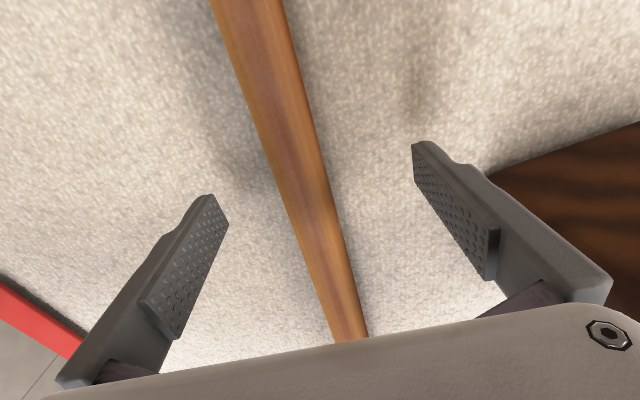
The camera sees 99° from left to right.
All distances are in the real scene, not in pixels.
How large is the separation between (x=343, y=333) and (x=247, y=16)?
213mm

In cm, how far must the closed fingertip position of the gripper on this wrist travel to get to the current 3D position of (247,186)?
5.7

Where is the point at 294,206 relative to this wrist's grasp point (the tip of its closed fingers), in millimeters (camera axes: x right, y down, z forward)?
(-11, 10, 10)

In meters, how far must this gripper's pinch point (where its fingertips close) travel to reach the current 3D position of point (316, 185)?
0.004

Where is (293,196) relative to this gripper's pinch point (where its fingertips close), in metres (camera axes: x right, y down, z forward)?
(-0.011, 0.005, 0.006)

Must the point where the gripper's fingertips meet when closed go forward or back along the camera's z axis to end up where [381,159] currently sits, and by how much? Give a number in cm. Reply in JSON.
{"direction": "forward", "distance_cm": 2.7}

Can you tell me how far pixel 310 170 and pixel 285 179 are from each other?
0.01 m

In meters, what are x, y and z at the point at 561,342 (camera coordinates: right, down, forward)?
(0.033, 0.019, 0.037)

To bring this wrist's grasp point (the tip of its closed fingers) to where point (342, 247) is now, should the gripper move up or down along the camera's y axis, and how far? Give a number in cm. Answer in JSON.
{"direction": "down", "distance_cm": 3.8}

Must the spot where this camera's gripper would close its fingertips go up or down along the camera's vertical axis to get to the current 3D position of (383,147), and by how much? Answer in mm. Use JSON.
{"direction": "up", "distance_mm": 26}

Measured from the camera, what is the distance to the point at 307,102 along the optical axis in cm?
13.6

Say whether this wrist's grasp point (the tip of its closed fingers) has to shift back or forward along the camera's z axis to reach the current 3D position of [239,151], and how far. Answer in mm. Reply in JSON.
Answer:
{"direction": "forward", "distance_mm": 23}

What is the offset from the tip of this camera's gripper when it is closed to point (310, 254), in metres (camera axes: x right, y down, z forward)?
(-0.003, 0.041, 0.029)

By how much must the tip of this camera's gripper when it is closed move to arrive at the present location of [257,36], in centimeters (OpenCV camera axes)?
(-2.2, -6.0, -3.4)

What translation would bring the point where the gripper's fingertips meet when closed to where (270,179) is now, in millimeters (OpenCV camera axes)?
(-29, -7, 33)

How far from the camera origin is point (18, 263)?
21.4cm

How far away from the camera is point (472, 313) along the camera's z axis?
0.828 ft

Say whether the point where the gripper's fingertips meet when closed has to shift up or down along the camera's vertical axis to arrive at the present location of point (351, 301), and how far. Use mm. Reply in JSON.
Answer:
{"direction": "down", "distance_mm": 81}

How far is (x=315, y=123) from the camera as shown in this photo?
161 mm

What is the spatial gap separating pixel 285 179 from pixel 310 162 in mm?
17
